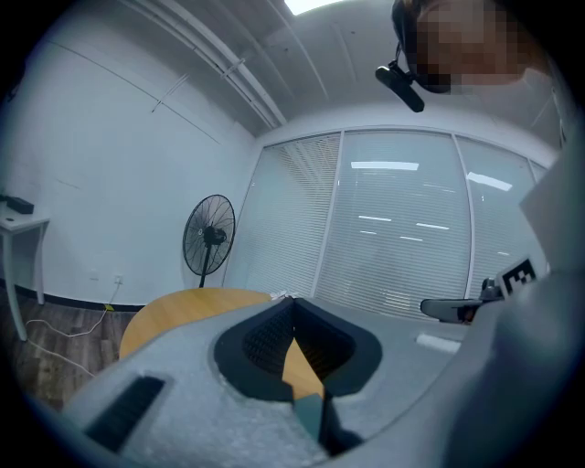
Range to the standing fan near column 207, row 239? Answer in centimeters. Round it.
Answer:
118 centimeters.
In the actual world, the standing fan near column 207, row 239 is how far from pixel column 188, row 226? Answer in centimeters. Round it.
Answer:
21 centimeters.
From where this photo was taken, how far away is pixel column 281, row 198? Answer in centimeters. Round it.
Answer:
138 centimeters.
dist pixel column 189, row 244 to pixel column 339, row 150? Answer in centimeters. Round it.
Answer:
166 centimeters.
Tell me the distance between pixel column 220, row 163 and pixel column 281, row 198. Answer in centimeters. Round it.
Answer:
96 centimeters.
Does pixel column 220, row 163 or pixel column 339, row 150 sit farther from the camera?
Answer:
Pixel column 220, row 163.
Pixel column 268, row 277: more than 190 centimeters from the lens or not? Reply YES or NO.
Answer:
NO.
